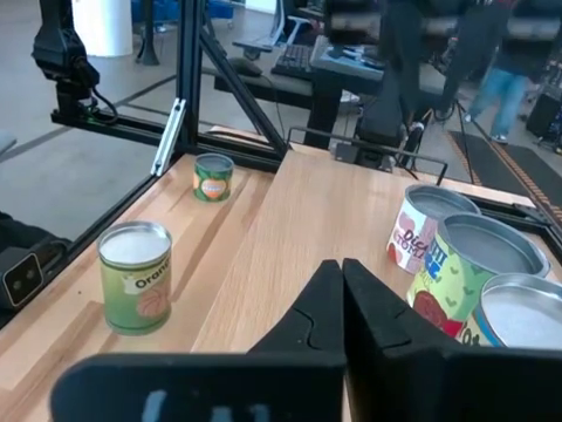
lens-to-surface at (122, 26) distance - 3.93 m.
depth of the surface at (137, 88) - 3.43 m.
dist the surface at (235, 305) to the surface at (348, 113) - 1.04 m.
